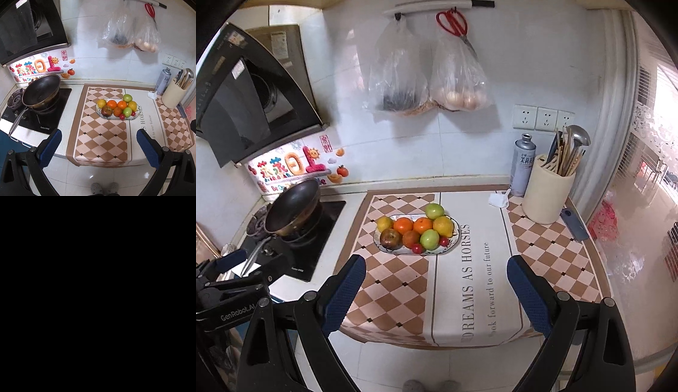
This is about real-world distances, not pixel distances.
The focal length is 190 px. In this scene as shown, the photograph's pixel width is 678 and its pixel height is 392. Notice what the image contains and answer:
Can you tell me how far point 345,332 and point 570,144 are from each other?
0.95 m

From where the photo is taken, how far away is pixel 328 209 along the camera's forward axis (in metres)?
0.74

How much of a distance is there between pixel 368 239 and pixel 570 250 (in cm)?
68.3

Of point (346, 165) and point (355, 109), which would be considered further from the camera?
point (346, 165)

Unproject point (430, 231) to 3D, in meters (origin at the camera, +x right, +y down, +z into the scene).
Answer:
(-0.016, 0.076, 0.532)

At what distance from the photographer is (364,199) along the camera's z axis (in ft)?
2.52

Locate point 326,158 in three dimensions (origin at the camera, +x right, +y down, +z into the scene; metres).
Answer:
(-0.477, -0.203, 0.698)

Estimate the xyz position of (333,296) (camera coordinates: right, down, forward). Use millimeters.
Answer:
(-51, 46, 75)

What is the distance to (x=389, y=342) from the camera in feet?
1.81

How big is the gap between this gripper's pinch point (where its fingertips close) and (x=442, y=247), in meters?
0.43

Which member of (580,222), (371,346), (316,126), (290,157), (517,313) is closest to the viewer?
(517,313)

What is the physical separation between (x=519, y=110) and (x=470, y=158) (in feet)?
0.87

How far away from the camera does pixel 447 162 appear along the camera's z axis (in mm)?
707

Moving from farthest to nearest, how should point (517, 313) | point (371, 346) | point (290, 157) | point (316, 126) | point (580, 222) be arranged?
point (371, 346) → point (290, 157) → point (580, 222) → point (316, 126) → point (517, 313)

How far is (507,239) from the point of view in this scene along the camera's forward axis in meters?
0.55

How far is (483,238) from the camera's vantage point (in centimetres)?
56.8

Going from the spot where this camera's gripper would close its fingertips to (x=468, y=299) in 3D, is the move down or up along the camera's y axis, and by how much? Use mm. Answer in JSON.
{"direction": "down", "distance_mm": 206}

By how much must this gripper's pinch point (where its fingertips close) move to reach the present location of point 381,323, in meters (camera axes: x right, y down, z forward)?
(-0.141, 0.269, 0.265)

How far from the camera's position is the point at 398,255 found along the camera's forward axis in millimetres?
551

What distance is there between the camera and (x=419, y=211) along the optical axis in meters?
0.68

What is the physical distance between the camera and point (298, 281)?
0.48 metres

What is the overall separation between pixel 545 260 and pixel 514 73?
59.3 centimetres

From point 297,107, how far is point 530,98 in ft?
2.57

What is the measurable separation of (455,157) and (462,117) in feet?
0.52

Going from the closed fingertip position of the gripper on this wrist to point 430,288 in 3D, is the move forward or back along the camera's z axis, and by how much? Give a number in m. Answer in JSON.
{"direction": "forward", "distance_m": 0.335}

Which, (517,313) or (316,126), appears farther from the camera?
(316,126)

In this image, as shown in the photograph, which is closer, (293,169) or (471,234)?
(471,234)
